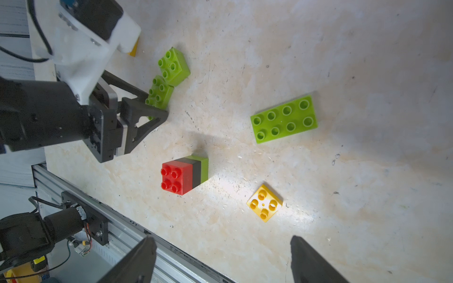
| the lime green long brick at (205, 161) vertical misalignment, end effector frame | 25 mm down |
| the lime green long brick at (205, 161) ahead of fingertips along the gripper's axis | 130 mm |
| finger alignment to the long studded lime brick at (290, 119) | 69 mm to the right; 41 mm up |
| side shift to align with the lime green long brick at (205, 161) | 27 mm to the left |
